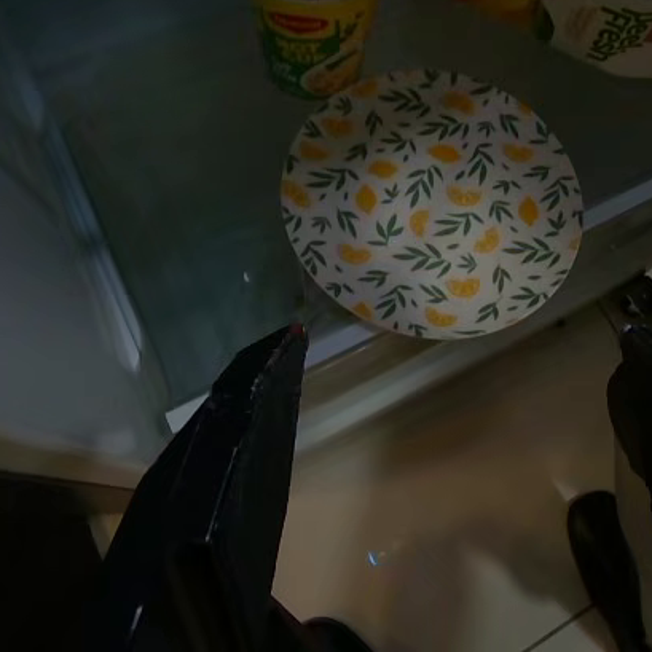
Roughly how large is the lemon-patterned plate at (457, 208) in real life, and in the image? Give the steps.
Actual span ~ 14.3 cm
Opposite edges: (283, 174), (579, 233)
Apparent span = sqrt((579 - 283)**2 + (233 - 174)**2) = 302 px
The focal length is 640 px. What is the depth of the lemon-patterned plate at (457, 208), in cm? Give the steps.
Depth = focal length * actual span / apparent span = 640 * 14.3 / 302 = 30.3 cm
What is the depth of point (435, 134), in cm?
31.7
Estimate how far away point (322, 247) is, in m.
0.290
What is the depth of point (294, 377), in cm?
9.8
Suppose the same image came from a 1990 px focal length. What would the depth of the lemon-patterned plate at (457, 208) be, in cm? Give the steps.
Depth = focal length * actual span / apparent span = 1990 * 14.3 / 302 = 94.2 cm
